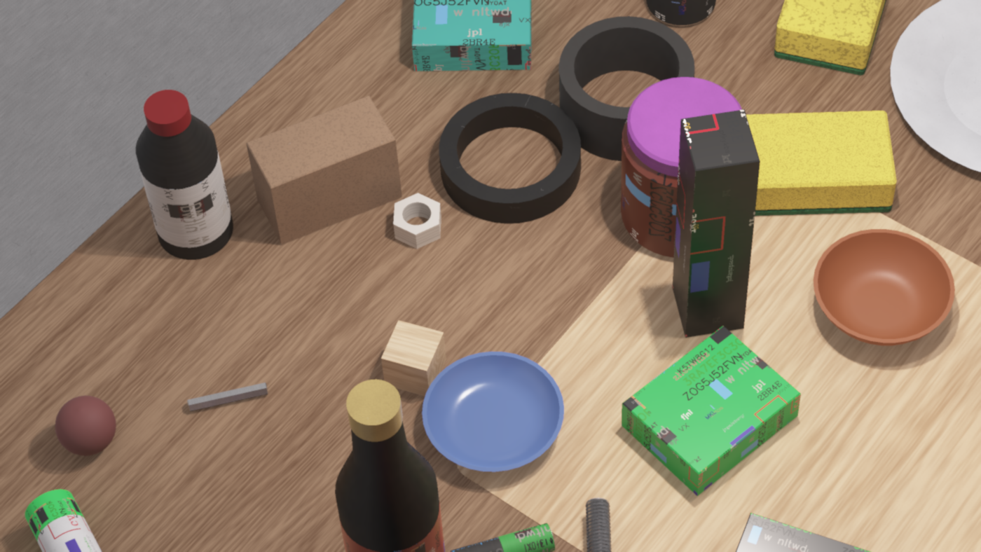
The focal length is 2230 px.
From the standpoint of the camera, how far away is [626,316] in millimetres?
1536

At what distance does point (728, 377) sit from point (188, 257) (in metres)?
0.393

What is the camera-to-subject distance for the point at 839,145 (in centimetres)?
157.3

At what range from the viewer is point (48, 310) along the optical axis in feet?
5.112

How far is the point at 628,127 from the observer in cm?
150.1

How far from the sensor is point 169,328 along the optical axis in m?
1.545

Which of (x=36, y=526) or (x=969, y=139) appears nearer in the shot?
(x=36, y=526)

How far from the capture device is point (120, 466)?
4.860 ft

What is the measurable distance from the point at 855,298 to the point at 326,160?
376 mm

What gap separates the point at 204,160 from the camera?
1508 millimetres

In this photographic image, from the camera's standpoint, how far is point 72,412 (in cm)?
146.1

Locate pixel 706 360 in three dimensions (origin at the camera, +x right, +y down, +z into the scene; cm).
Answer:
(14.3, 5.6, 147.8)

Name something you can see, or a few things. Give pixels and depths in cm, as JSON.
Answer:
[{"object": "bowl", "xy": [492, 411], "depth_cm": 149.1}]

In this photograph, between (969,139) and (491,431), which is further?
(969,139)

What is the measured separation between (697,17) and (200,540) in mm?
555

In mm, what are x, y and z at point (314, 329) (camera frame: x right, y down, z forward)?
(-122, 37, 1540)

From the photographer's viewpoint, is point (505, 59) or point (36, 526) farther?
point (505, 59)

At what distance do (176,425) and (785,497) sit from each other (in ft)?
1.335
